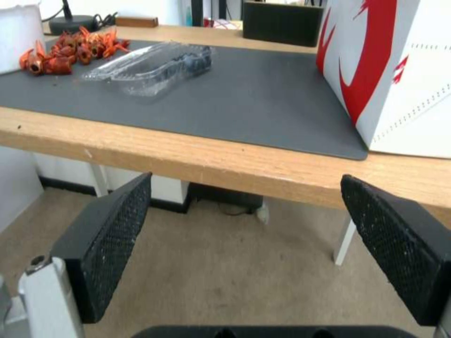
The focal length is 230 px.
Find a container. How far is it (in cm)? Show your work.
Location: (150, 67)
Endpoints: (106, 85), (212, 53)
Apparent size = √((212 − 106)² + (85 − 53)²) = 111 px
Actual size ≈ 21.4 cm
Depth = focal length × actual size ÷ apparent size = 230 × 21.4 ÷ 111 = 44.3 cm
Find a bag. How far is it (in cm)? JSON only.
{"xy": [395, 70], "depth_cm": 24.3}
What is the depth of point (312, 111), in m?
0.366
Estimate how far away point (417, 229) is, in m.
0.076
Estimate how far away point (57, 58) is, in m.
0.454
